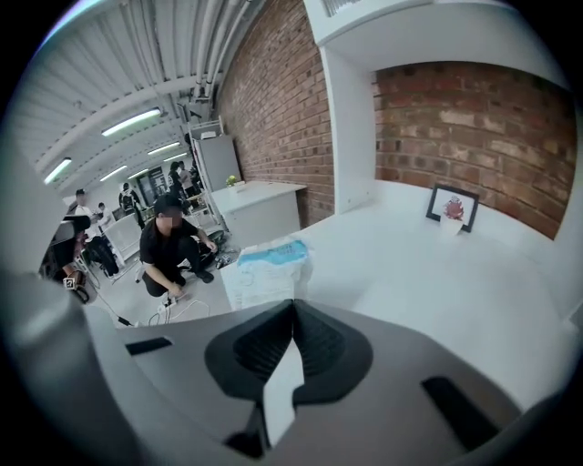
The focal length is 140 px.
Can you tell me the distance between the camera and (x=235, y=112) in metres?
1.51

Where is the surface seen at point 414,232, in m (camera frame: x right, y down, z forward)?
(0.316, 0.002, 0.293)

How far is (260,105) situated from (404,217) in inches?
58.26

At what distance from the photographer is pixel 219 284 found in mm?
1280

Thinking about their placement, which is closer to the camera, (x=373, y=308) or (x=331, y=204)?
(x=373, y=308)

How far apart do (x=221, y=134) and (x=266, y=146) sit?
1688mm

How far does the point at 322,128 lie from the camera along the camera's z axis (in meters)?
0.66

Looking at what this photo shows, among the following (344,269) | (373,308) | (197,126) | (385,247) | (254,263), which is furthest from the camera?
(197,126)

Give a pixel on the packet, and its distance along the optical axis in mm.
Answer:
[263, 267], 135 mm

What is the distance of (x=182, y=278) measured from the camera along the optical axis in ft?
4.17

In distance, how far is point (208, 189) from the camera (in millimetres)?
2114

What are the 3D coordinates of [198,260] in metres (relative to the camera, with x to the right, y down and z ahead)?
(-0.962, 0.293, 1.217)

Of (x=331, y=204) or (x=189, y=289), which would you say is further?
(x=189, y=289)

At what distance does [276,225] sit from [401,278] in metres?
0.85

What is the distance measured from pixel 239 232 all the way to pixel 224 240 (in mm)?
1383

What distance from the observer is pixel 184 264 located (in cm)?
147.2

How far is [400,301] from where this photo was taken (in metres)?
0.16

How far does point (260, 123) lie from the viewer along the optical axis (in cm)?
113.7
